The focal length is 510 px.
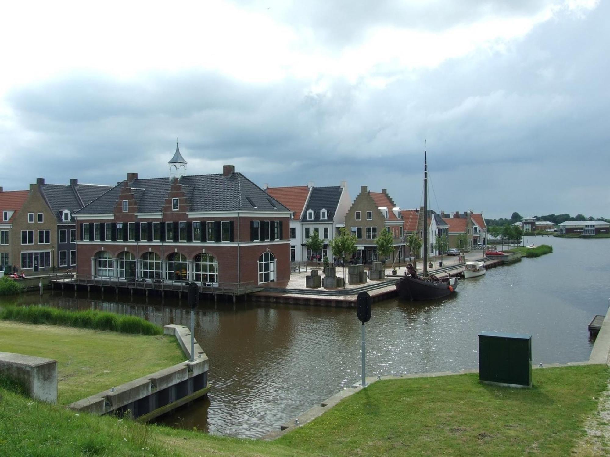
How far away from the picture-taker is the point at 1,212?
170 ft

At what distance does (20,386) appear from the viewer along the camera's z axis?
36.9ft

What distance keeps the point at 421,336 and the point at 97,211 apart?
111 feet

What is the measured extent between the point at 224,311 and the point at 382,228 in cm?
2794

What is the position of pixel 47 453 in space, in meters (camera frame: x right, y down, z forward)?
(-3.61, 3.16, 7.14)

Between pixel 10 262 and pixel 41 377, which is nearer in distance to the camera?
pixel 41 377

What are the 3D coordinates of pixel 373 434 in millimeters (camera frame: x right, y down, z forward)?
(1444, 4325, 10688)

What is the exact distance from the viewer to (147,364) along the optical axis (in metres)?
17.1

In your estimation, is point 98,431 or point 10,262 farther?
point 10,262

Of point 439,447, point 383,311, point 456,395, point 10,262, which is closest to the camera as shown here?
point 439,447

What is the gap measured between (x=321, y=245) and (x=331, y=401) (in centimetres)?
4058

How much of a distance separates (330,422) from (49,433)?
6092 millimetres

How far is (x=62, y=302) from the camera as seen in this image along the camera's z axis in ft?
131

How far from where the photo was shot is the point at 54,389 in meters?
11.8

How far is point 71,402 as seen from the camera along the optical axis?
501 inches

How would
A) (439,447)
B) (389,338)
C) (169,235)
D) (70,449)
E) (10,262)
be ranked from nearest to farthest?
(70,449) < (439,447) < (389,338) < (169,235) < (10,262)

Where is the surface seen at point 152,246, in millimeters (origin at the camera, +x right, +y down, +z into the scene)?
(-12969, 1493, 43344)

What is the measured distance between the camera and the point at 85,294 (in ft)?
147

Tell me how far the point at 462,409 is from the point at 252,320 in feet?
66.9

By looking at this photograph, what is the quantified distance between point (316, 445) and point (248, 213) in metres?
30.0

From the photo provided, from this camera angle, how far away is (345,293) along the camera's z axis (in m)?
37.4

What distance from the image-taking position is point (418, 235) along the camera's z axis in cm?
6500

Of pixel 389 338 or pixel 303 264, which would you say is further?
pixel 303 264
